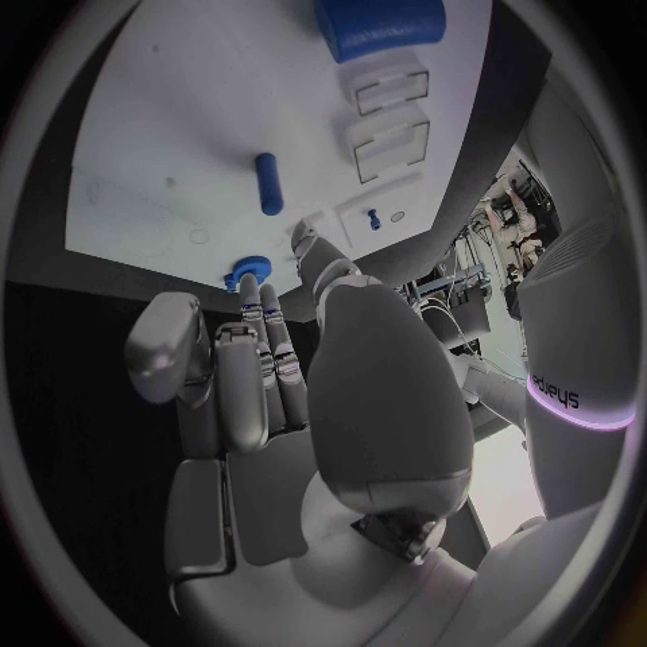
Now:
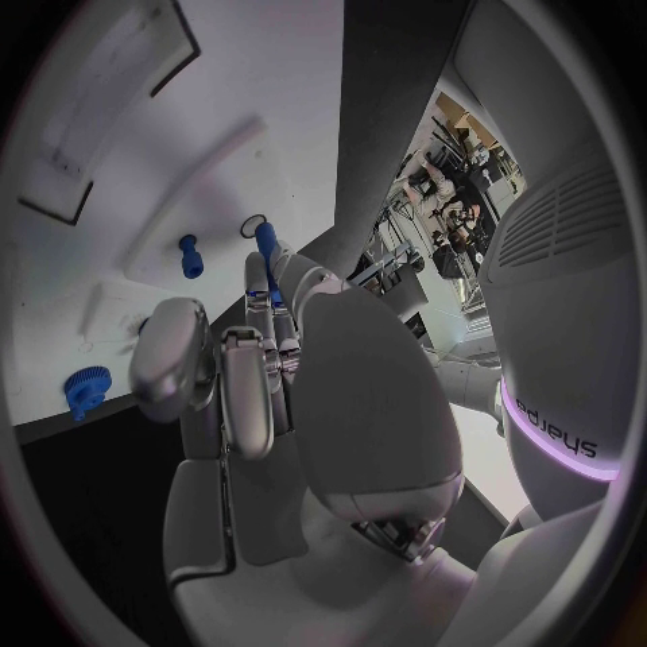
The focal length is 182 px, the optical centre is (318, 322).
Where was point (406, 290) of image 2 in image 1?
[471, 312]
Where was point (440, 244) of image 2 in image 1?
[513, 279]
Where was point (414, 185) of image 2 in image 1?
[496, 210]
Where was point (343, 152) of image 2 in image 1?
[446, 191]
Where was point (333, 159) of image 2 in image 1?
[441, 194]
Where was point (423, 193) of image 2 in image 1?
[505, 221]
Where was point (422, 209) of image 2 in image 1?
[501, 237]
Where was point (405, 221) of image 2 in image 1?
[482, 244]
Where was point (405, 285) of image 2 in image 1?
[471, 307]
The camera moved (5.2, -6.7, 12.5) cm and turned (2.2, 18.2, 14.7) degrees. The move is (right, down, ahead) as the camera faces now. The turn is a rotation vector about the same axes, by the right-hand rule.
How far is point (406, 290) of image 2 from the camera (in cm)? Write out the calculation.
Same point in image 1: (471, 312)
Lens distortion: too large to triangulate
Depth by eye ≈ 134.3 cm
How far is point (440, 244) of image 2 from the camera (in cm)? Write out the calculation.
Same point in image 1: (513, 279)
Lens distortion: too large to triangulate
Depth by eye ≈ 250.6 cm
